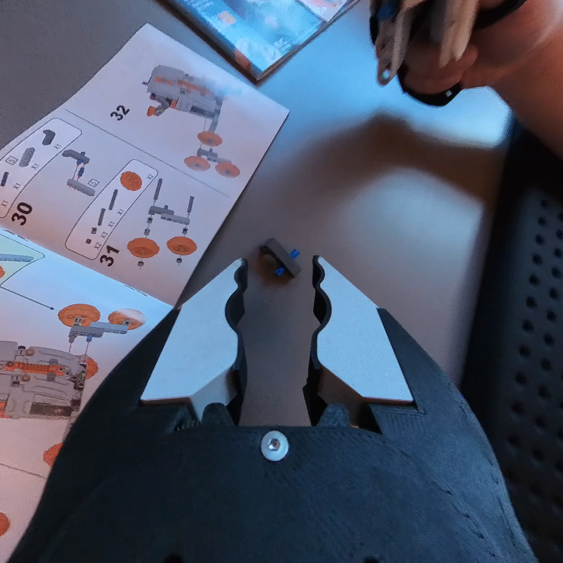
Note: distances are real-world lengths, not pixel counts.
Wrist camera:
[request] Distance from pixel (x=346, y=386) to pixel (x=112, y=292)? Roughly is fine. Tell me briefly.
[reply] Just about 134mm.
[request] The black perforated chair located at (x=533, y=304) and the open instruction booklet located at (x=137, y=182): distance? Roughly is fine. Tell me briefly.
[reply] Close to 316mm.
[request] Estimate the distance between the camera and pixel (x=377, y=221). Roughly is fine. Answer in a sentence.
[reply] I'd estimate 200mm.
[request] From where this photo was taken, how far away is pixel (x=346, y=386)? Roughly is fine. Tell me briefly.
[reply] Depth: 65mm.
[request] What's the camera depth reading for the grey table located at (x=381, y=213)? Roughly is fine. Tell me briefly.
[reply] Roughly 202mm from the viewpoint.
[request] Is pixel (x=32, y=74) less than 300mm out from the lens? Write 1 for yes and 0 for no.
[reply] 1
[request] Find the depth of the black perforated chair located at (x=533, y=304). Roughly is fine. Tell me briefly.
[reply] Depth: 196mm.
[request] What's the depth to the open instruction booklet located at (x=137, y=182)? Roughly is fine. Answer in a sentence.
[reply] Its depth is about 152mm.
